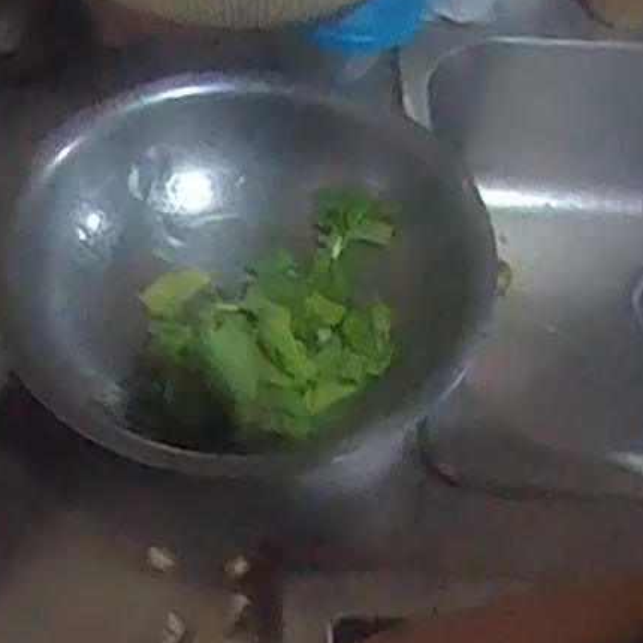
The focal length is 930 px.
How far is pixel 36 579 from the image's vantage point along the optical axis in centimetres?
55.2

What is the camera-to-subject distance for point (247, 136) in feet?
2.229

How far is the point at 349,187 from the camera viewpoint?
2.229 ft

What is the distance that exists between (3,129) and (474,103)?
446mm

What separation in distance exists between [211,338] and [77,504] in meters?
0.137

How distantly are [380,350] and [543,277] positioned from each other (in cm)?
38.8

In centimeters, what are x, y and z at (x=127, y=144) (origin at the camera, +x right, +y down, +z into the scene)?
(-13.8, -12.6, 66.6)

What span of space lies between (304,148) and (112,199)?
0.142 m

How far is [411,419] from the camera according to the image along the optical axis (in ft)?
1.984

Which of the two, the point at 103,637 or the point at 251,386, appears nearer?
the point at 103,637

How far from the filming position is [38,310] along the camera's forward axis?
1.840 feet

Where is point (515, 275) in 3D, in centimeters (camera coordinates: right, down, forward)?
(19.9, -4.6, 97.0)

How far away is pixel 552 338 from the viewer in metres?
0.935

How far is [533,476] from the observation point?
604mm

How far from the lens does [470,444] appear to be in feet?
1.978

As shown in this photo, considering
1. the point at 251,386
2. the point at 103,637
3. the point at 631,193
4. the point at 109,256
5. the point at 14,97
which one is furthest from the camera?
the point at 631,193

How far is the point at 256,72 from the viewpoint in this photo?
659mm

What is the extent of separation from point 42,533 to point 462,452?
0.274 m

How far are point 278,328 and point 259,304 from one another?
2.7cm

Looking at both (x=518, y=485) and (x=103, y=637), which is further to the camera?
(x=518, y=485)

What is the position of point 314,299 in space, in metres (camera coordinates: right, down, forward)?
(-0.005, -0.015, 0.649)

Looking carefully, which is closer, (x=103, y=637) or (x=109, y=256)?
(x=103, y=637)

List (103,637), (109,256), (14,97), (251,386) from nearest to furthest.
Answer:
1. (103,637)
2. (251,386)
3. (109,256)
4. (14,97)
